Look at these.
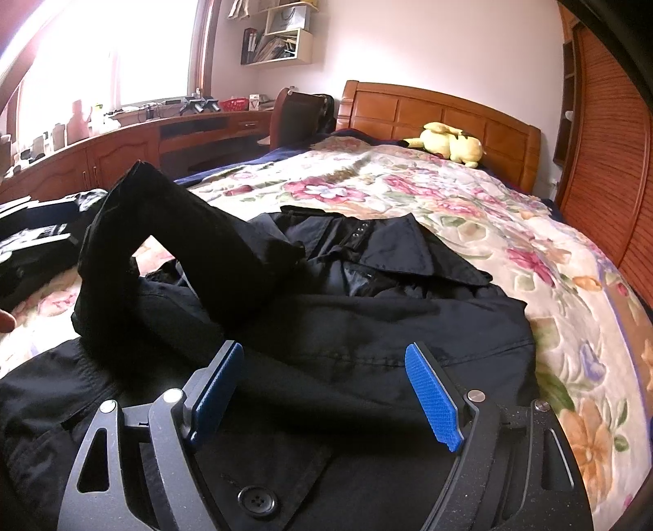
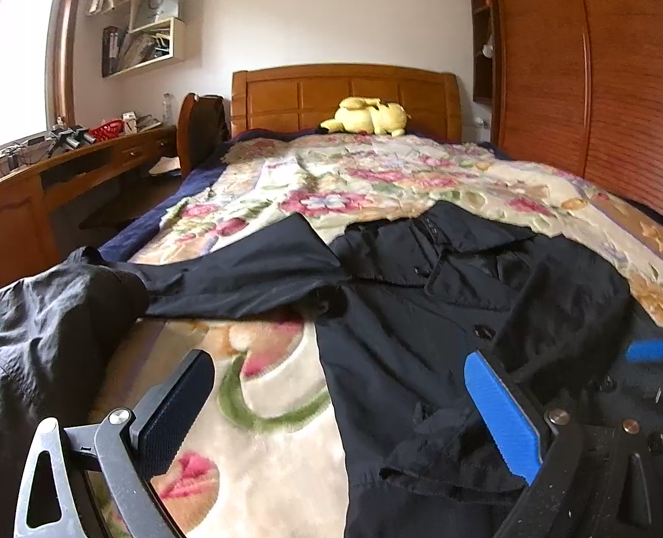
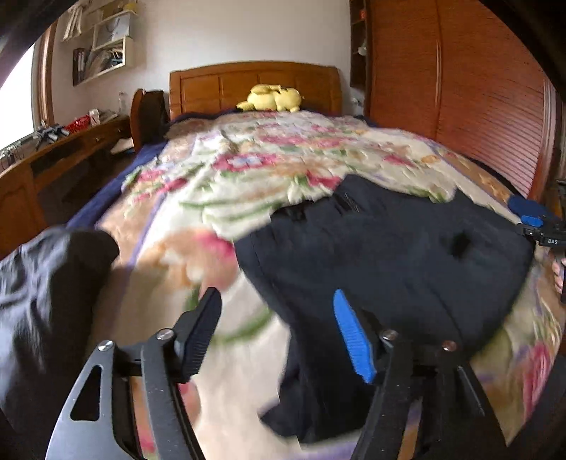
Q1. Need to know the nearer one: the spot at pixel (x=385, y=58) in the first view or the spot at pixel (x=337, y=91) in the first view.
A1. the spot at pixel (x=385, y=58) in the first view

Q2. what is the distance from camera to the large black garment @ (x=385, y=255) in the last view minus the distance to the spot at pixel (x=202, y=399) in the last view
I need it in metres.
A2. 0.11 m

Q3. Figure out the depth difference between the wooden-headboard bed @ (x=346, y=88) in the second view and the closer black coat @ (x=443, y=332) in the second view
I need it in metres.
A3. 1.25 m

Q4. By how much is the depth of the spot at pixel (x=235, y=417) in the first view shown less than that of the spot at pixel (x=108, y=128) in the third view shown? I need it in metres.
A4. 0.90 m

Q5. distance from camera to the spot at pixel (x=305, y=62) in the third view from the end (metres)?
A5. 1.51 m

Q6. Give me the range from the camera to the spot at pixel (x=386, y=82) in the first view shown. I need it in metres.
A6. 1.43 m

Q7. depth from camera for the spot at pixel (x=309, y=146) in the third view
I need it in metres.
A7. 0.76 m

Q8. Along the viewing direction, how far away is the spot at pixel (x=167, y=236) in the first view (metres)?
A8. 0.13 m

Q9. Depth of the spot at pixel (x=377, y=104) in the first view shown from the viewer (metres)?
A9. 1.49 m

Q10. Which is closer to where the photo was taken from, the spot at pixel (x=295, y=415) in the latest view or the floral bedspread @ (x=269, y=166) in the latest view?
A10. the spot at pixel (x=295, y=415) in the latest view

